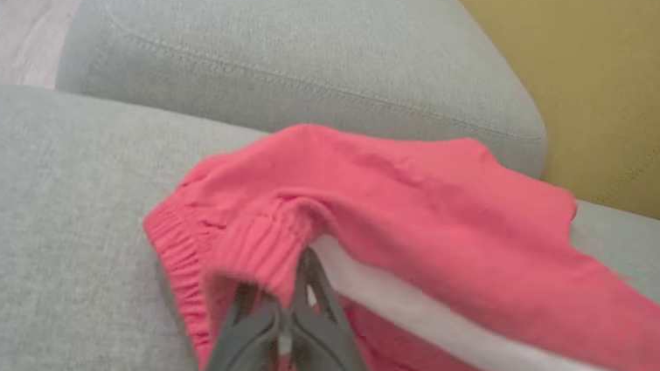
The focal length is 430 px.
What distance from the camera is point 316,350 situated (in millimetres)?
72

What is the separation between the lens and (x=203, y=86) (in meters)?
0.379

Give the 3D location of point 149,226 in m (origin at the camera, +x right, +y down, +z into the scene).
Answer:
(-0.071, 0.016, 0.160)

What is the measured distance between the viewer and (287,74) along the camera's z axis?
406 mm

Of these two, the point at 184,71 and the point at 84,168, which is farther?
the point at 184,71

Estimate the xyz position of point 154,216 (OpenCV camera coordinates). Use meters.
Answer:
(-0.069, 0.012, 0.161)

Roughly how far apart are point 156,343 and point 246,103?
286 millimetres

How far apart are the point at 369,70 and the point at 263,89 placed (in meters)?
0.117

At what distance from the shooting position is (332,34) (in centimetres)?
45.3

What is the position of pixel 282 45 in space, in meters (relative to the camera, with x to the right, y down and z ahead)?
(-0.046, -0.132, 0.415)

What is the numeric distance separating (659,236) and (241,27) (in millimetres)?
412

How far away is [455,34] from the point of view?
0.596m

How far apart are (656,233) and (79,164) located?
44.8cm

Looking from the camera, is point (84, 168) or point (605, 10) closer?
point (84, 168)

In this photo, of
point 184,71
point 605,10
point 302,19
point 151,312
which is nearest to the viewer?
point 151,312

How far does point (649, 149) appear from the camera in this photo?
51.6cm

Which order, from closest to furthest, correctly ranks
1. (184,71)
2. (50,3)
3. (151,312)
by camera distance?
(151,312)
(184,71)
(50,3)

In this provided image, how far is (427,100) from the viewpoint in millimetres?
470

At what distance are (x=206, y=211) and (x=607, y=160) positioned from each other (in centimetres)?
54.5

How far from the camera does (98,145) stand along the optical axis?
0.678 ft

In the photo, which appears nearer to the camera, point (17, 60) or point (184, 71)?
point (184, 71)

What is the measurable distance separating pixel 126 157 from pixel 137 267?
0.233 ft

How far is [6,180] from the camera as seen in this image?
6.64 inches
